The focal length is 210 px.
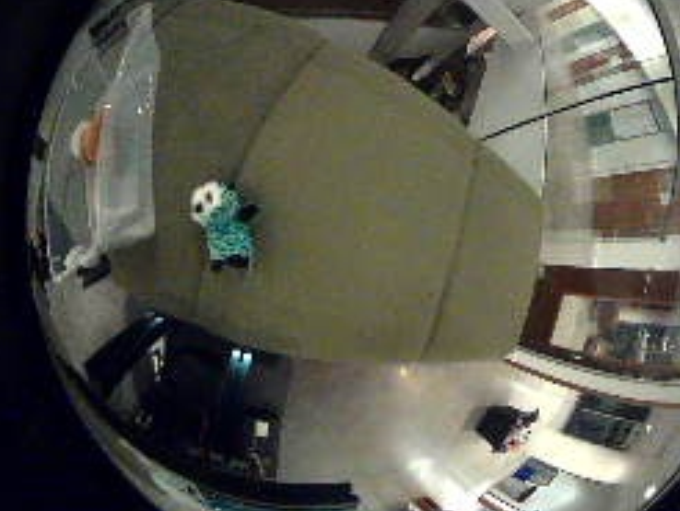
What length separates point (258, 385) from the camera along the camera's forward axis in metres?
0.521

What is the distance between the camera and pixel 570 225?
1174 millimetres

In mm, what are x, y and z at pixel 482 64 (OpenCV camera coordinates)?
(3042, -4510, 2766)

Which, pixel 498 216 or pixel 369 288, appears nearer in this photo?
pixel 369 288

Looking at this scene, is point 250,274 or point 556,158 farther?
point 556,158

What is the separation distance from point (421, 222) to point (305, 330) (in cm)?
37.7

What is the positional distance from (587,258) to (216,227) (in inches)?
96.40

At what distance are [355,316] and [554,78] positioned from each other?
165.21 inches

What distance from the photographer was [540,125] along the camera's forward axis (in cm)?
151.7

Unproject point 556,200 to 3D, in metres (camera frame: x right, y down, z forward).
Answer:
(2.229, -0.512, 1.328)

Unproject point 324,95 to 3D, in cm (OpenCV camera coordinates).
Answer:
(-5.8, -36.0, 40.1)

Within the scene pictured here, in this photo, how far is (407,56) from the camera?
10.335ft

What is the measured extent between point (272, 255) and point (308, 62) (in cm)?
45.2

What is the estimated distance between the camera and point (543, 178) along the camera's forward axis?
4.798 ft

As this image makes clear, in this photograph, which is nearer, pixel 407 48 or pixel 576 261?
pixel 576 261

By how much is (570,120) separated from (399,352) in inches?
128.29

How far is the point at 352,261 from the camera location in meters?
0.464

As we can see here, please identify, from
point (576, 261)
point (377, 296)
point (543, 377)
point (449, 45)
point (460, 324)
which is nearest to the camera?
point (377, 296)

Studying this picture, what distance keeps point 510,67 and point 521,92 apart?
1.107m

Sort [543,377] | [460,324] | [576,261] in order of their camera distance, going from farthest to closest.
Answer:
[576,261] > [543,377] > [460,324]

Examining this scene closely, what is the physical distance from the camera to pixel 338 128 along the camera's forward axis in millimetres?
420

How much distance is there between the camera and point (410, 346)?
531mm

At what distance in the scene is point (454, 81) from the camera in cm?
331.6
